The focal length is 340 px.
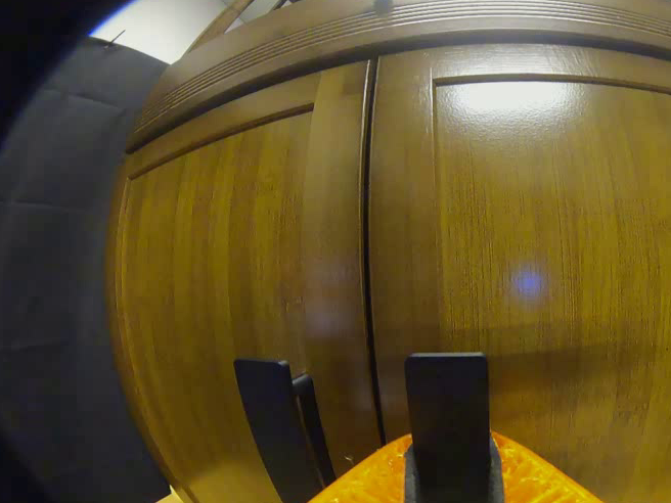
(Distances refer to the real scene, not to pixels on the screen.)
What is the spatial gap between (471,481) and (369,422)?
61mm

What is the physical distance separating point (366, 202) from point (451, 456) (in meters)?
0.126

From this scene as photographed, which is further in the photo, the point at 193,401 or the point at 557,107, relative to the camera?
the point at 193,401

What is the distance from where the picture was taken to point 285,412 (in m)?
0.119

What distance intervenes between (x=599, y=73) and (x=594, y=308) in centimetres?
14.5

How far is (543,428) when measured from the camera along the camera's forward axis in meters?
0.106

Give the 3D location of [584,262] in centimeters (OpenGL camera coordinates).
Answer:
(10.1, -0.2, -10.7)

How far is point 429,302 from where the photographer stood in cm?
13.4

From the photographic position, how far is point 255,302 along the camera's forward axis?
0.176m

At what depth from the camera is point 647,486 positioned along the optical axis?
0.229ft

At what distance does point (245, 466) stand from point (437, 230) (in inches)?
8.31

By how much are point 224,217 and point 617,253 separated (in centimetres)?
20.5

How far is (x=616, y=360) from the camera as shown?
9.5 centimetres

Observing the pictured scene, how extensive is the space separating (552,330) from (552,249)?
4.0cm

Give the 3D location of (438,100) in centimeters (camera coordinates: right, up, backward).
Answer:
(4.3, 8.6, -14.3)

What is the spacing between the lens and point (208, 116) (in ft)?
0.699

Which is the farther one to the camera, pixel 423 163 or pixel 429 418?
pixel 423 163

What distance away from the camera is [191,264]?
7.80 inches

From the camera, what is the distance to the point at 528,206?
0.394ft

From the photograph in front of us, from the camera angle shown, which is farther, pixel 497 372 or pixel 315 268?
pixel 315 268

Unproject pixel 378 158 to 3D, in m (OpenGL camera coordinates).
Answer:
(0.018, 0.050, -0.151)
